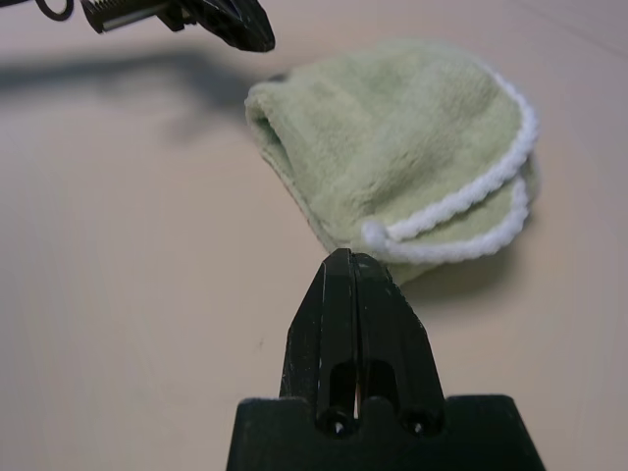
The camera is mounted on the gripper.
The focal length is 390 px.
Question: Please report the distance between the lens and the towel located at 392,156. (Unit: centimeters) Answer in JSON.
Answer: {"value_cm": 18.7}

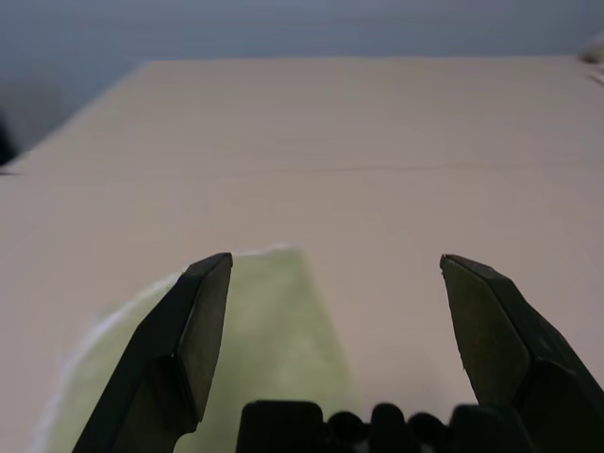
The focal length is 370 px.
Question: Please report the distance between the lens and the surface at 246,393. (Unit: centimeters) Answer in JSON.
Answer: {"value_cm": 19.3}

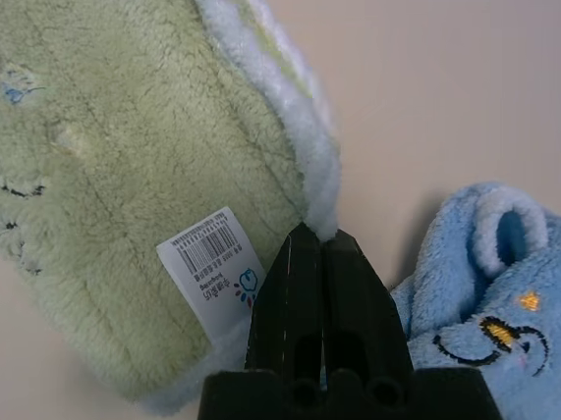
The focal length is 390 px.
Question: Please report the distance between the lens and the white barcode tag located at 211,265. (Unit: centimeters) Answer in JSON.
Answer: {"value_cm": 12.5}

